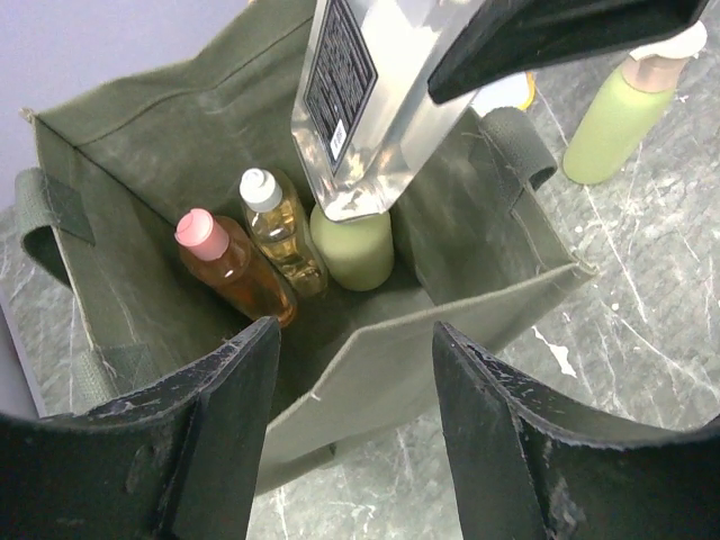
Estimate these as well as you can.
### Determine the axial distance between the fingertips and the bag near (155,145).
About 7.2 inches

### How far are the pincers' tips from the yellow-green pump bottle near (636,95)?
About 15.5 inches

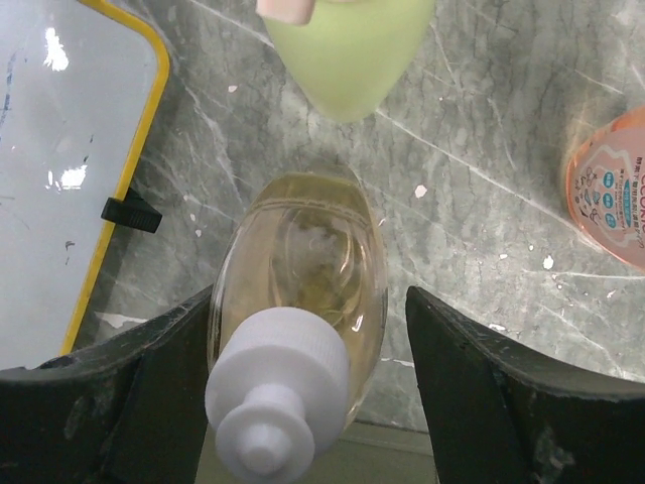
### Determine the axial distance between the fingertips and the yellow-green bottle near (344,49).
About 1.4 inches

